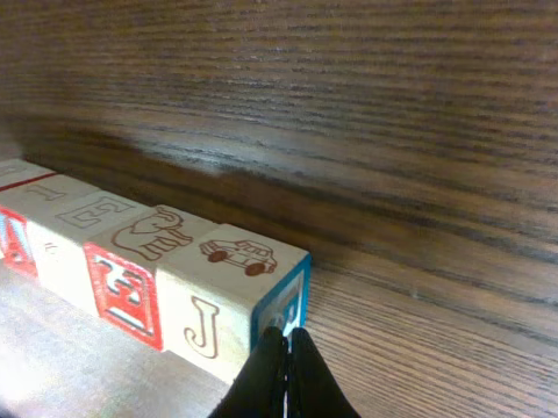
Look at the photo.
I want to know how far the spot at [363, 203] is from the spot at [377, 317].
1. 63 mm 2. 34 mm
2. 34 mm
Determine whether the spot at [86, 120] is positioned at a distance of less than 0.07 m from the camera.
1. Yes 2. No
2. No
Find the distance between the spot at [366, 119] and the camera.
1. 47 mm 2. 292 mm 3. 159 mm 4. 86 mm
4. 86 mm
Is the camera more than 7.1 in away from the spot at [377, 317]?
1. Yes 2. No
2. No
